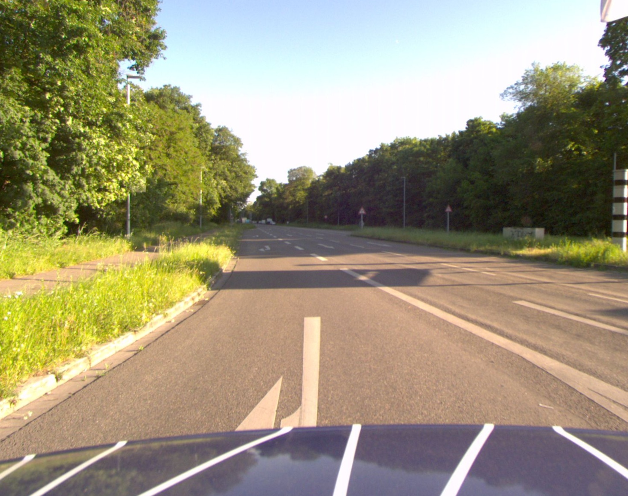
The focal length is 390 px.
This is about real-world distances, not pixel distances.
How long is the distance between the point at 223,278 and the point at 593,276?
34.9 ft

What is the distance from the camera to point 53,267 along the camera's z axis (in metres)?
12.4

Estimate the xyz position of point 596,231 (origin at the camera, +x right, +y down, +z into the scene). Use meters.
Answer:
(22.76, -1.31, 28.82)

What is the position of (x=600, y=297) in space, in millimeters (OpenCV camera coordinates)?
(5923, 1020, 7444)

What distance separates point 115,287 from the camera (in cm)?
751

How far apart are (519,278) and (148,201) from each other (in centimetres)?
2185

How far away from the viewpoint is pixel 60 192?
14670mm

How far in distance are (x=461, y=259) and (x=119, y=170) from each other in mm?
14025

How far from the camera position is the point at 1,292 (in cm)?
935

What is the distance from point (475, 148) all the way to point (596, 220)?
2540 centimetres

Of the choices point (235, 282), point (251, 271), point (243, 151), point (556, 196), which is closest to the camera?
point (235, 282)

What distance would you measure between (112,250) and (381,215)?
5808 centimetres

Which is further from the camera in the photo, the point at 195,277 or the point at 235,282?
the point at 235,282

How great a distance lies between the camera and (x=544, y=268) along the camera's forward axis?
1184cm

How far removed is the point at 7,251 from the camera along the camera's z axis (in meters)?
11.9

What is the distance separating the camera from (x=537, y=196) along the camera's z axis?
3618 centimetres

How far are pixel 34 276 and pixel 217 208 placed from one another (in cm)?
5662

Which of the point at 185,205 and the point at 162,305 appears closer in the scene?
the point at 162,305

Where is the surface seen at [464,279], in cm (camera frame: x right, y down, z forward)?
(417, 86, 1028)

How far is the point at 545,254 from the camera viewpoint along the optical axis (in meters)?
13.1

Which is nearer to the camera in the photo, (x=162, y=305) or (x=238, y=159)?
(x=162, y=305)

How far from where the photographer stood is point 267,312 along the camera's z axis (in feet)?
24.8

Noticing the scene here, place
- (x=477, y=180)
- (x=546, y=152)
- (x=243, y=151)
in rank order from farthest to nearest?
1. (x=243, y=151)
2. (x=477, y=180)
3. (x=546, y=152)
